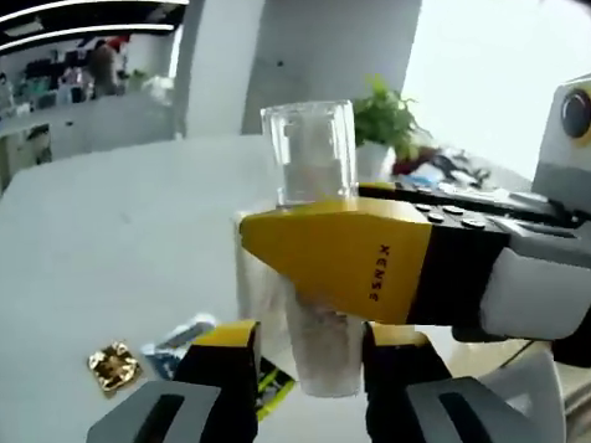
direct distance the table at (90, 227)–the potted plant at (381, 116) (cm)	97
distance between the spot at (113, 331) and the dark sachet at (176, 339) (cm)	9
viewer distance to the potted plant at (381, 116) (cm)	88
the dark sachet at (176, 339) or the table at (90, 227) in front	dark sachet
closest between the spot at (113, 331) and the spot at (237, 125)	spot at (113, 331)
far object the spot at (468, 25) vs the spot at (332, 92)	spot at (332, 92)
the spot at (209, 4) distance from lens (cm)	179
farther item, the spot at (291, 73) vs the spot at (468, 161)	spot at (291, 73)
